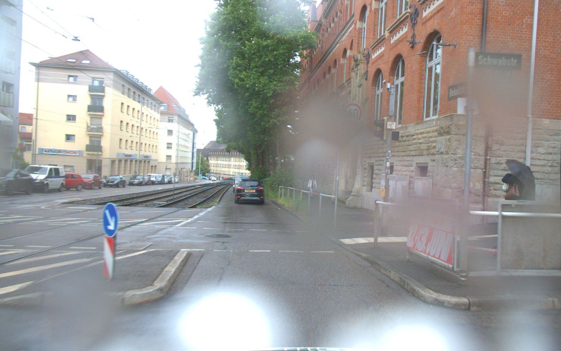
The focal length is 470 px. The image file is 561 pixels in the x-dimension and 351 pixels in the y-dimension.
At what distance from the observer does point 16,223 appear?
1337 cm

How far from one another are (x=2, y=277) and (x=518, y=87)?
45.3ft

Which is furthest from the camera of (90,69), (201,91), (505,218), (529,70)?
(90,69)

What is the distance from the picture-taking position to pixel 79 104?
6919cm

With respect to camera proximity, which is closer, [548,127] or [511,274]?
[511,274]

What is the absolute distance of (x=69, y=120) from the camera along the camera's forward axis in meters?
69.4

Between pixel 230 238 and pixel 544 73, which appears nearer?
pixel 230 238

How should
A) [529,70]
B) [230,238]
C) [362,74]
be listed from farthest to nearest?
[362,74] > [529,70] > [230,238]

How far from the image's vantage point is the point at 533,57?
14.0 meters

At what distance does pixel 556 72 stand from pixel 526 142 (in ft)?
7.29

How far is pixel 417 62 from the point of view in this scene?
17.4 meters

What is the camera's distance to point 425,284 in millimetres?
6473

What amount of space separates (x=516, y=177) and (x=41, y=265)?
31.8 feet

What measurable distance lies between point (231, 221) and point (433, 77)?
28.2 feet

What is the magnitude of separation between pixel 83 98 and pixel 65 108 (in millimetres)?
2979

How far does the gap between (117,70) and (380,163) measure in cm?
5753

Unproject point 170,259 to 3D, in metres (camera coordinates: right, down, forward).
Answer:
(-1.82, 1.31, 7.53)

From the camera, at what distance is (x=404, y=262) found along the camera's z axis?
7922 mm

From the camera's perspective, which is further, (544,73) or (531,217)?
(544,73)

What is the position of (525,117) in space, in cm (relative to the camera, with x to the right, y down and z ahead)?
(717, -157, 1405)

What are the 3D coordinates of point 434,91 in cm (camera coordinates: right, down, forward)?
(519, -267, 1645)

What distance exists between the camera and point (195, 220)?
640 inches

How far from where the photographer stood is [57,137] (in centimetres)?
6899
